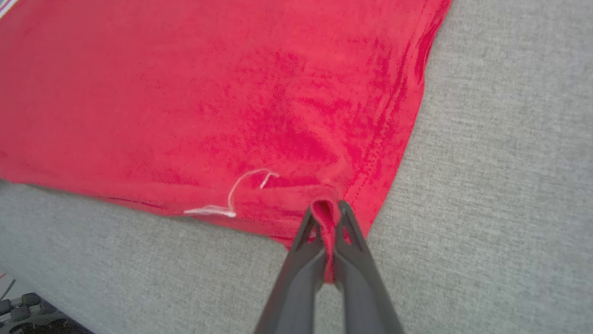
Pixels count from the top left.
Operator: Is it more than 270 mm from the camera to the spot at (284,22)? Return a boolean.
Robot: false
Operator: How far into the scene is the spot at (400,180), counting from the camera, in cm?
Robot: I'd say 13.3 cm.
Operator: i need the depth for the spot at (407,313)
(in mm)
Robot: I'd estimate 117 mm.
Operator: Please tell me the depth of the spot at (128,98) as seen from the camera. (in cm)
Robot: About 20.1 cm from the camera.
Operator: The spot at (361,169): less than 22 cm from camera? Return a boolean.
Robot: true
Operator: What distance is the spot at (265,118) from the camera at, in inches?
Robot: Looks like 6.4 in.
